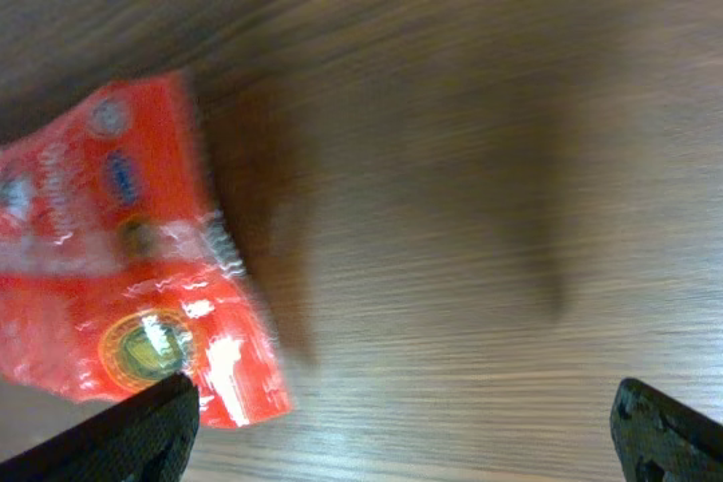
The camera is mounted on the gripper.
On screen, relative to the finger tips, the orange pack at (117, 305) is higher.
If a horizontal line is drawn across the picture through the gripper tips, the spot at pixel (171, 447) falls below it.
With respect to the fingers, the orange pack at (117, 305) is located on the left.
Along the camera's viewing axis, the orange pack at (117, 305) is 0.129 meters out.
